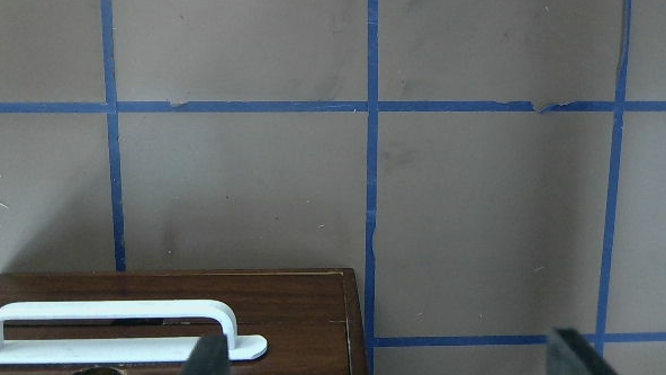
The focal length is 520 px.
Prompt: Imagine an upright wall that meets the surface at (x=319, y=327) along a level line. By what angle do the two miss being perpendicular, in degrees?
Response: 86 deg.

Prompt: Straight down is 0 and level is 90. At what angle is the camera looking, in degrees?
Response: 13 deg.

